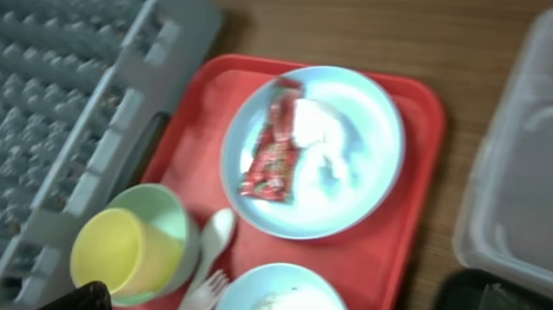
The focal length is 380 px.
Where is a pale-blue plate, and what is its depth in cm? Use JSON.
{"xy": [330, 204], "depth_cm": 36.6}
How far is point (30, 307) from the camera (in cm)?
37.9
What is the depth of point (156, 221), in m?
0.422
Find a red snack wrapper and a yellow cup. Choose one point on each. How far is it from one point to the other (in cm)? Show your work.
Red snack wrapper: at (268, 178), depth ≈ 39.0 cm
Yellow cup: at (126, 255), depth ≈ 36.5 cm
Gap across the image ≈ 15.3 cm
Depth gap = 39.0 − 36.5 = 2.5 cm
Distance = √(gap across the image² + depth gap²) = √(15.3² + 2.5²) = 15.5 cm
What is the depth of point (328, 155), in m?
0.384
